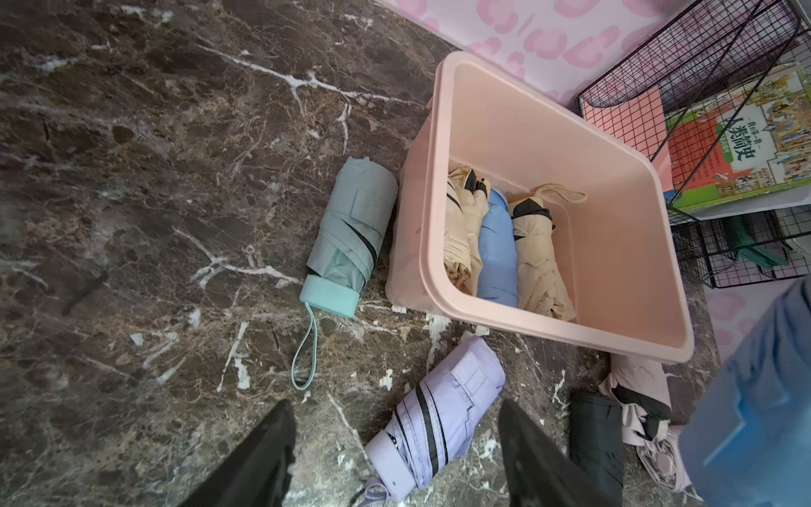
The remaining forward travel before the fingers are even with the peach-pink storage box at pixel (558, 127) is two hundred fifty-one millimetres.
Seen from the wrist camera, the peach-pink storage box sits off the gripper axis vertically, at sixty-four millimetres up.
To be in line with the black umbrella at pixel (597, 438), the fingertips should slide two hundred forty-one millimetres to the right.
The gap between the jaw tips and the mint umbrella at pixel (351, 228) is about two hundred four millimetres.
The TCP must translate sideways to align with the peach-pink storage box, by one hundred sixty-six millimetres to the right.
